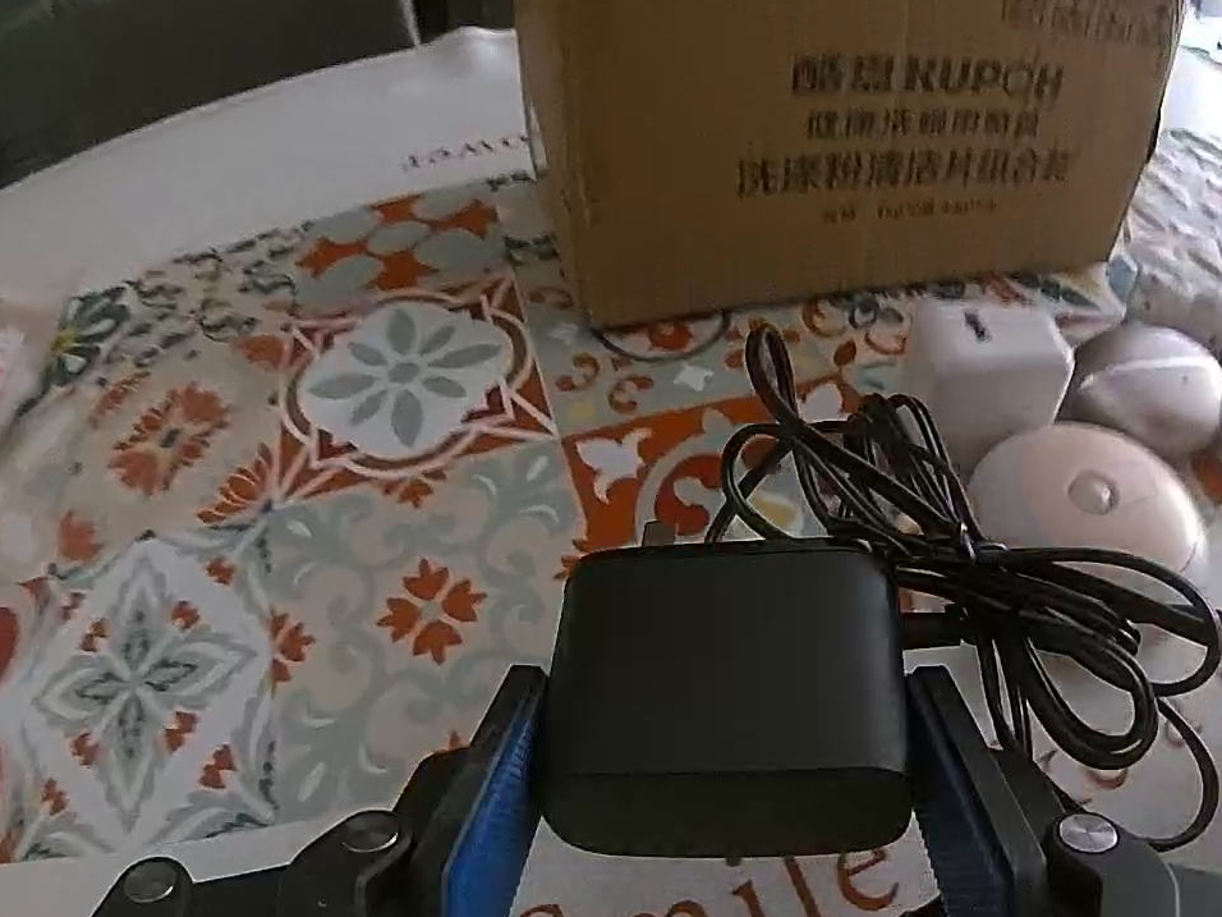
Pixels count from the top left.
[request] Jaw opening for the black power adapter (metres)? Reply in plain English.
[reply] The black power adapter measures 0.050 m across.
